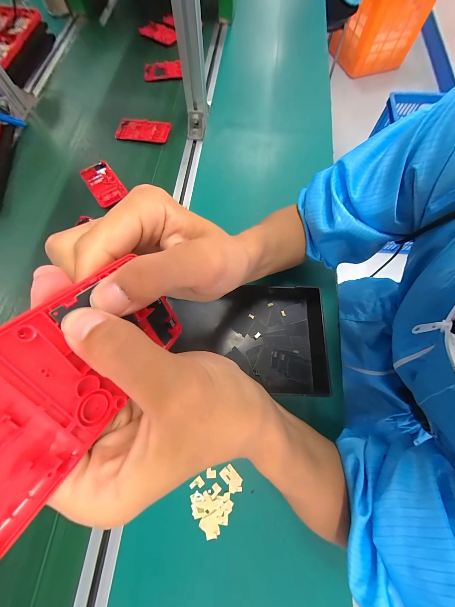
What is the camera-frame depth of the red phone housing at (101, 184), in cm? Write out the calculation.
Edge pixels: (91, 165), (117, 203)
Physical span across the line of sight ~ 9.6 cm
Apparent span = sqrt((117 - 91)**2 + (203 - 165)**2) = 46 px
Focal length ~ 220 px
Depth = focal length * physical span / apparent span = 220 * 9.6 / 46 = 45.9 cm
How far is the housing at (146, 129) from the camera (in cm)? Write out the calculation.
Edge pixels: (117, 128), (169, 134)
Physical span across the line of sight ~ 12.2 cm
Apparent span = sqrt((169 - 117)**2 + (134 - 128)**2) = 52 px
Depth = focal length * physical span / apparent span = 220 * 12.2 / 52 = 51.6 cm
